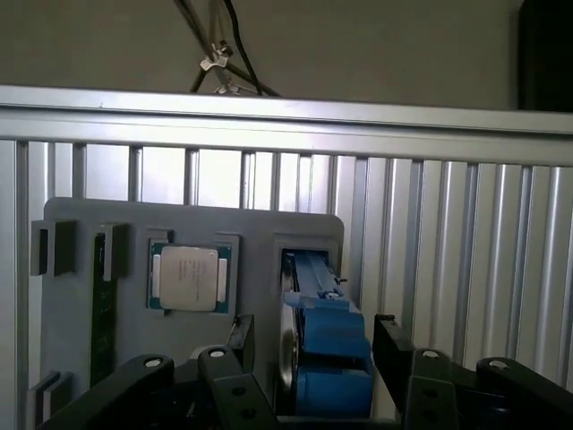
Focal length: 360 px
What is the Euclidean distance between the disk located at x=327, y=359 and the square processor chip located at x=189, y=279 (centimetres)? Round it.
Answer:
15 cm
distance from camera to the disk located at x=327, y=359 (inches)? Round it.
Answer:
4 in
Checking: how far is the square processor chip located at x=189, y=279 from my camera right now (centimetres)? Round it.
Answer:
23 cm
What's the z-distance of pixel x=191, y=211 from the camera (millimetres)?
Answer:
245 mm
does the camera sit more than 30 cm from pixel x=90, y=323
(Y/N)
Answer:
N
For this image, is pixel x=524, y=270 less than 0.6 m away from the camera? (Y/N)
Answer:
Y
